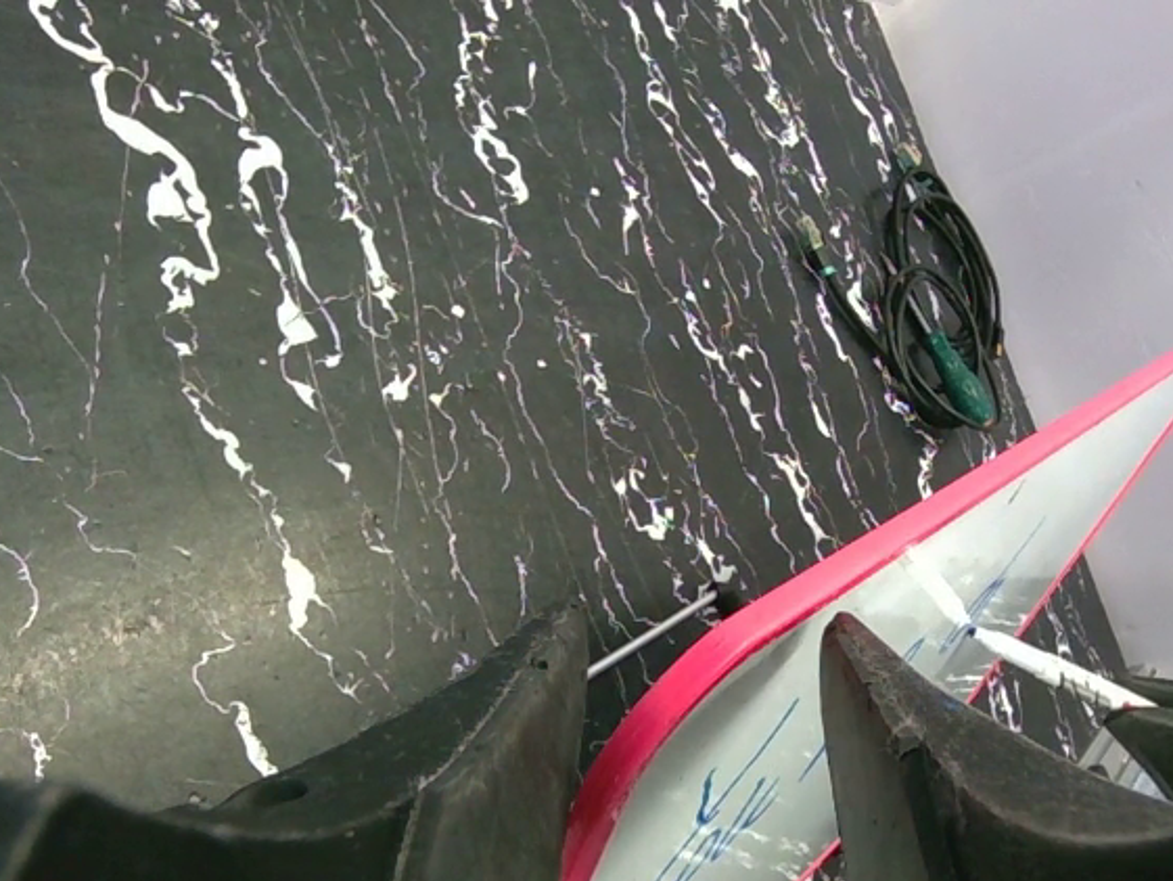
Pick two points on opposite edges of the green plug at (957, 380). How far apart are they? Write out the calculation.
Real size ≈ 8.1 cm
Edge pixels: (927, 343), (990, 421)
Apparent size = sqrt((990 - 927)^2 + (421 - 343)^2) = 100 px
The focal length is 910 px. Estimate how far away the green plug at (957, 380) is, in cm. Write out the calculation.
Depth = focal length * real size / apparent size = 910 * 8.1 / 100 = 73.7 cm
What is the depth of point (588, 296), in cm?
48.9
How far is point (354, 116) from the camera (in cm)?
41.2
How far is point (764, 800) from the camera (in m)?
0.216
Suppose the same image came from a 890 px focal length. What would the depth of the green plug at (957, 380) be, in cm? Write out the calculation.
Depth = focal length * real size / apparent size = 890 * 8.1 / 100 = 72.1 cm
